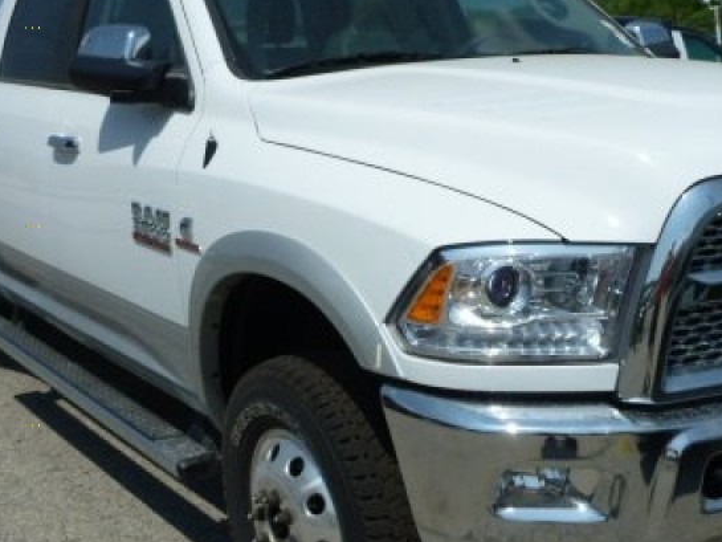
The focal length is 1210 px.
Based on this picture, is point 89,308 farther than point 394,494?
Yes

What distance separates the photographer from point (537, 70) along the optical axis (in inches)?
140

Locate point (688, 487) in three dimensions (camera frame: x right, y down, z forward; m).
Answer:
(0.68, 0.45, 2.47)

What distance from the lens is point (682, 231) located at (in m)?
2.45

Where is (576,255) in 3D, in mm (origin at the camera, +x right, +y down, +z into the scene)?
(449, -33, 2486)

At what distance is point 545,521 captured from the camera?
2510mm

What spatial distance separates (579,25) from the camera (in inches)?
176

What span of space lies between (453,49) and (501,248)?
1.60m

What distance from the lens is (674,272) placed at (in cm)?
245

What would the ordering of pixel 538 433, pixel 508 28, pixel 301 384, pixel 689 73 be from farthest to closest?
pixel 508 28 → pixel 689 73 → pixel 301 384 → pixel 538 433

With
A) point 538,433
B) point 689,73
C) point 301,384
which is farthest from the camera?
point 689,73

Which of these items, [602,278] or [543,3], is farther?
[543,3]

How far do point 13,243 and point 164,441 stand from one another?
161cm

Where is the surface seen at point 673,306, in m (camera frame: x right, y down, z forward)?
(0.65, 0.07, 2.47)

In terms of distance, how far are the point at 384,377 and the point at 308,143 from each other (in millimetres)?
751

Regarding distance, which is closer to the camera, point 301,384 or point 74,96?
point 301,384

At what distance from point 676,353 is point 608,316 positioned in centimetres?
18

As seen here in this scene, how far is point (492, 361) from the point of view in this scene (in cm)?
251

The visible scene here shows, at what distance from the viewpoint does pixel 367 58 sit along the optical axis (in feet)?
12.4

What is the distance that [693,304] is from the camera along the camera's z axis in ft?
8.24

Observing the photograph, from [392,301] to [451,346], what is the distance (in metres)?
0.18

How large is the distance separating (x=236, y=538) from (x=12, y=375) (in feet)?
10.8

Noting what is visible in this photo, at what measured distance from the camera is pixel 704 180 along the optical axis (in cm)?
251
